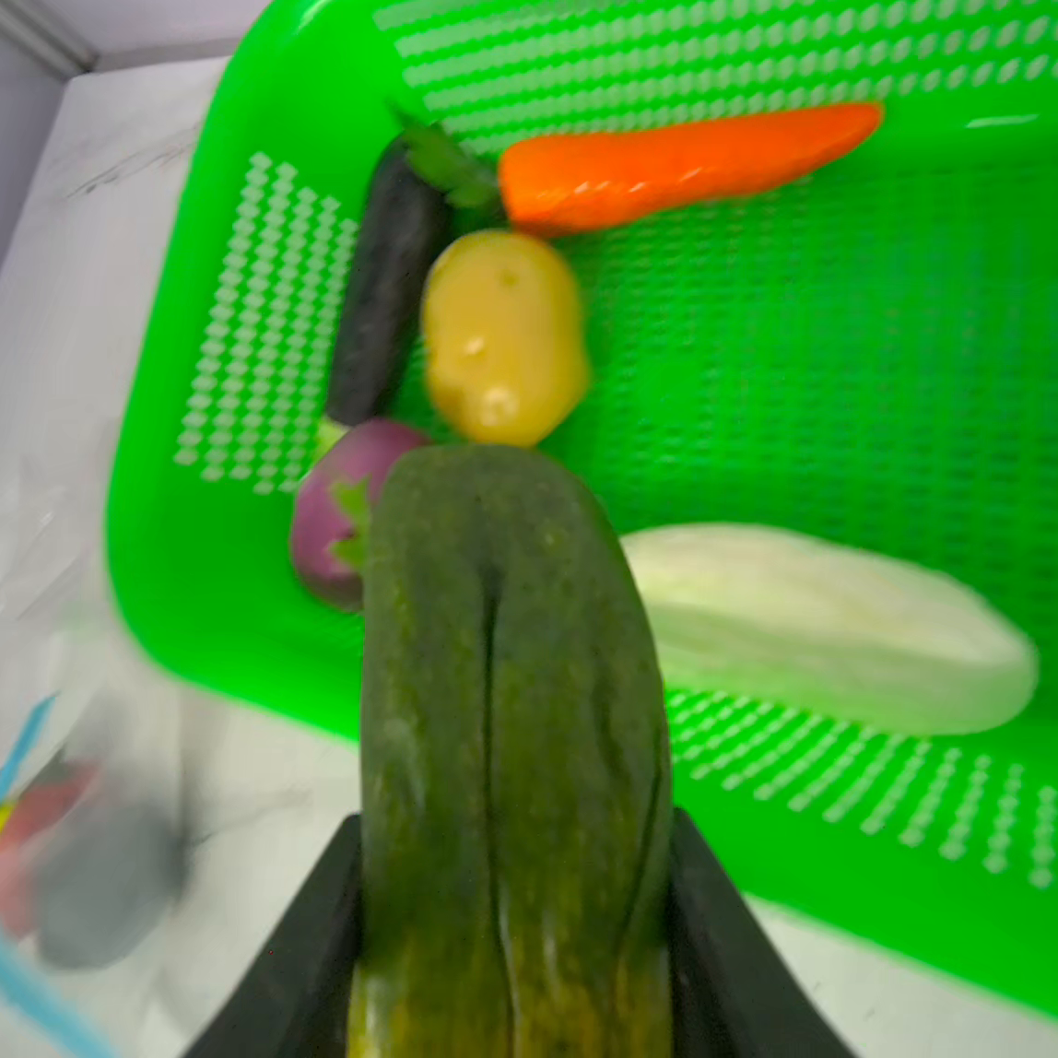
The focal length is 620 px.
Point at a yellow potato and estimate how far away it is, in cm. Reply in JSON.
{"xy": [504, 341], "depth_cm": 22.9}
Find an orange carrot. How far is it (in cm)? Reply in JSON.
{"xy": [578, 184], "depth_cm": 25.3}
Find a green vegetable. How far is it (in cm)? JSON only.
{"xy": [516, 791], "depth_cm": 7.5}
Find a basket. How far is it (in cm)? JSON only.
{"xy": [1032, 357], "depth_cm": 20.0}
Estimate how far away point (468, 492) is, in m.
0.095
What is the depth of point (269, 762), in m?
0.303
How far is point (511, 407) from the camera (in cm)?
23.4
